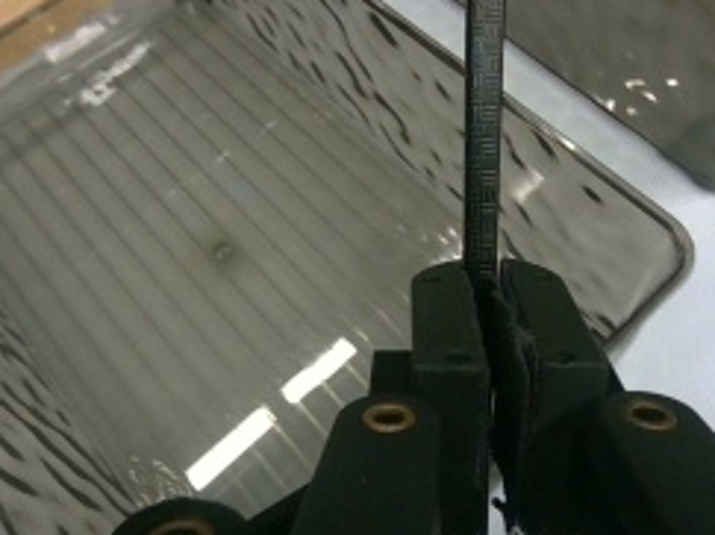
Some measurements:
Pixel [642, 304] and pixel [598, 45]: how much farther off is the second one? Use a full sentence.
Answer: The range offset of pixel [598, 45] beyond pixel [642, 304] is 90 mm.
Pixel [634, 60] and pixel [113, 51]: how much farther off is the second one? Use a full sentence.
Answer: The range offset of pixel [113, 51] beyond pixel [634, 60] is 86 mm.
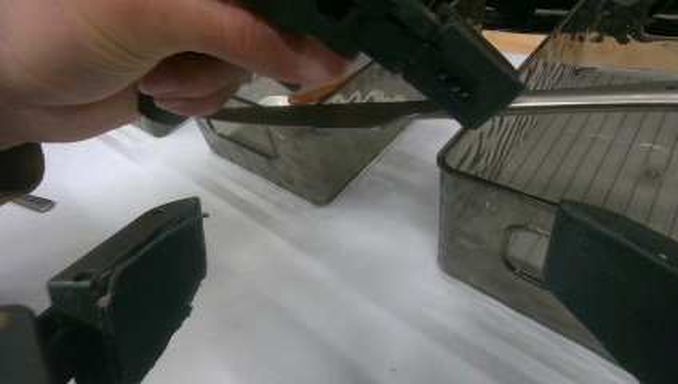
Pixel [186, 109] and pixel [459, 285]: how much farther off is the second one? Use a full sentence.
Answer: The range offset of pixel [459, 285] beyond pixel [186, 109] is 42 mm.
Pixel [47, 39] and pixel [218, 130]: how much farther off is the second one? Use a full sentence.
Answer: The range offset of pixel [218, 130] beyond pixel [47, 39] is 185 mm.
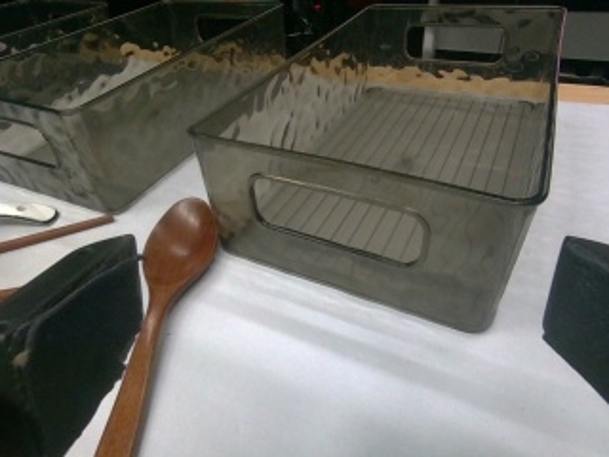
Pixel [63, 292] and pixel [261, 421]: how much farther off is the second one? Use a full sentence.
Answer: The range offset of pixel [261, 421] beyond pixel [63, 292] is 101 mm.
